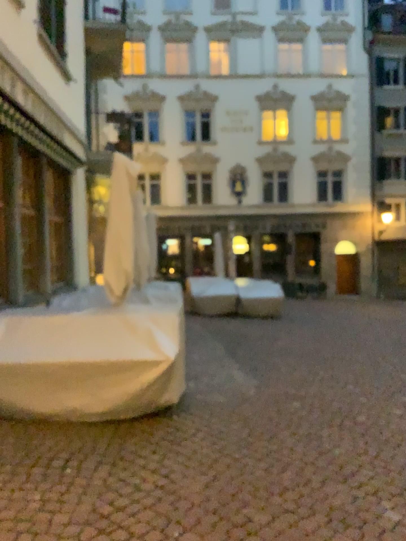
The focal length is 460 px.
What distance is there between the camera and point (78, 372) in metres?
3.83

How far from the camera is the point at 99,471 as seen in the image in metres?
3.01

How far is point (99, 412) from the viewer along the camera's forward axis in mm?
3816

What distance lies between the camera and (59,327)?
4.07 m

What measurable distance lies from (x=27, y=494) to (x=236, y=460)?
1390mm

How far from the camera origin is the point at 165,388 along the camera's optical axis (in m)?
3.96

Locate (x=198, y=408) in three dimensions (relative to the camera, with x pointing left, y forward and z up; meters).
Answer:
(0.03, 4.32, -1.35)

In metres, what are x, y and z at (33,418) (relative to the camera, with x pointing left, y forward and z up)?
(1.42, 3.87, -1.30)

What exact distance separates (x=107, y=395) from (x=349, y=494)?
198 cm

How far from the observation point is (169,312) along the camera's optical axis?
4270mm

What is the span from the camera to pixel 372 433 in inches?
154

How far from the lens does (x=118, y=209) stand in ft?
14.2

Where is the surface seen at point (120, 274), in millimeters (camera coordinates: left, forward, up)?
(783, 4391, -98)

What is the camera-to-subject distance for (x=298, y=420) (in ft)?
13.5

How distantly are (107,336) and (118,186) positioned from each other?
1405 mm

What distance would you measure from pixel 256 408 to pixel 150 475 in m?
1.67
